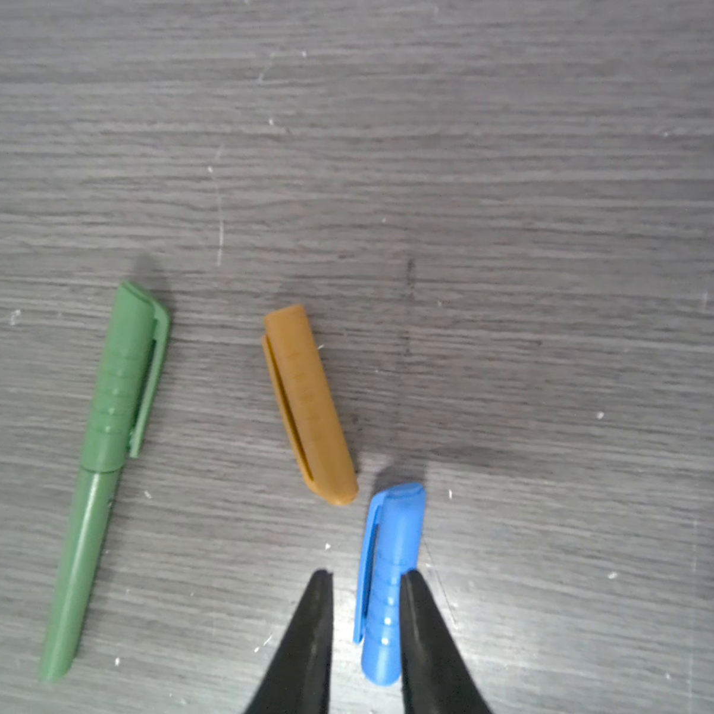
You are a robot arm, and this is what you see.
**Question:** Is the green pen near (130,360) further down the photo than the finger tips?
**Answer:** No.

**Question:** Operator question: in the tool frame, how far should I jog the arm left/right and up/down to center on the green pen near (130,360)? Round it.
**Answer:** Left: 0.07 m, up: 0.03 m.

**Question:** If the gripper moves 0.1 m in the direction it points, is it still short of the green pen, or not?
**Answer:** No.

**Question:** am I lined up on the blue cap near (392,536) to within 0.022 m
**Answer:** Yes.

